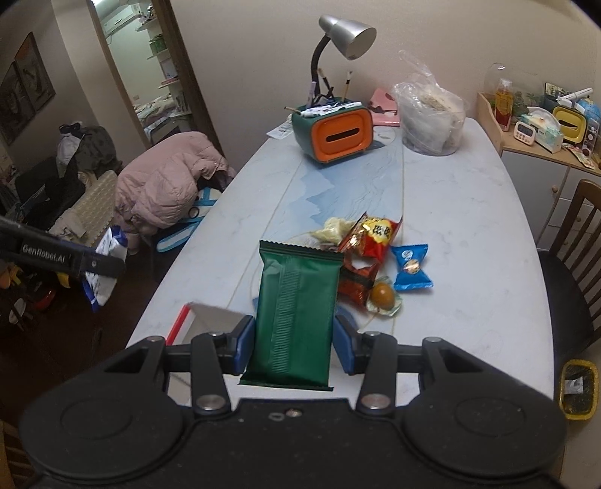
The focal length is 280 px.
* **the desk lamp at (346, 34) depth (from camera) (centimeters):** 61.3
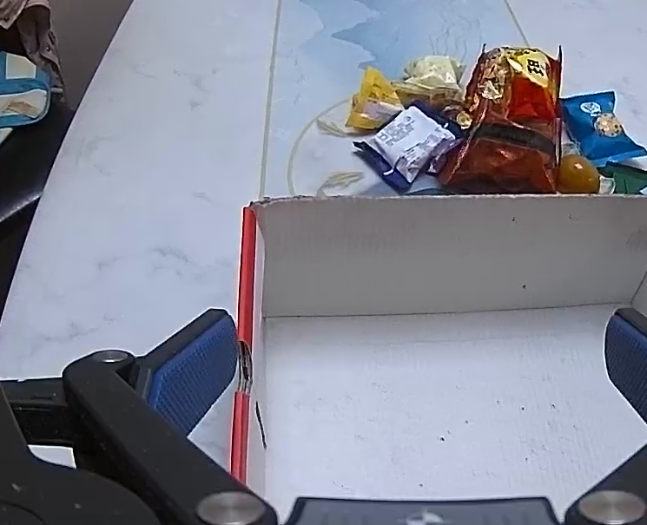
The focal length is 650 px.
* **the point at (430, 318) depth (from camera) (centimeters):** 45.4
